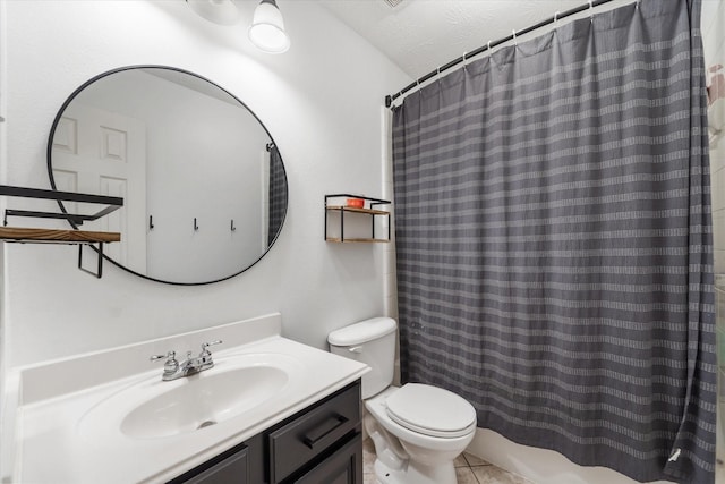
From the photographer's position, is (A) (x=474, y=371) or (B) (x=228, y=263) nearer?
(B) (x=228, y=263)

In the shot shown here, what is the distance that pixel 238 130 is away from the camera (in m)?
1.16

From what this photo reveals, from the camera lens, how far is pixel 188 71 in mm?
1034

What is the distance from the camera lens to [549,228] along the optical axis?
1.28 meters

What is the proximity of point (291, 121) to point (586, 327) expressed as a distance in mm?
1570

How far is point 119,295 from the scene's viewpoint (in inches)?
34.6

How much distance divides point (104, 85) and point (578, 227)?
1.77 meters

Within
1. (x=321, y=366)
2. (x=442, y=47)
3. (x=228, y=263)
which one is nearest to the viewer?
(x=321, y=366)

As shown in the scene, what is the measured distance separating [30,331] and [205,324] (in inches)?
16.9

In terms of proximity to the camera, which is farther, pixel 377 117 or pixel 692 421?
pixel 377 117

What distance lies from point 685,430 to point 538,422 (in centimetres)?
48

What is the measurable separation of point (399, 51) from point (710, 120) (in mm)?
1498

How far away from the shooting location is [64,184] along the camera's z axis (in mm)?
793

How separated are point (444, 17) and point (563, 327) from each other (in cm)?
163

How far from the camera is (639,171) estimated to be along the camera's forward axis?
109cm

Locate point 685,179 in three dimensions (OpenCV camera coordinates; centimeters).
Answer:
(115, -22, 102)

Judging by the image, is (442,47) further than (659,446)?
Yes

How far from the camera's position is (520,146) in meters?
1.35

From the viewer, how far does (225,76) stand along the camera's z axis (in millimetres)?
1122

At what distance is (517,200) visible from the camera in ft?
4.47

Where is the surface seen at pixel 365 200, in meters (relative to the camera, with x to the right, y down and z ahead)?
(0.02, -0.24, 1.64)

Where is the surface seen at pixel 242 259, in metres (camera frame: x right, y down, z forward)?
(-0.48, 0.07, 1.16)

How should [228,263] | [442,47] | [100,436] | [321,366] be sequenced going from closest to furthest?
[100,436] → [321,366] → [228,263] → [442,47]
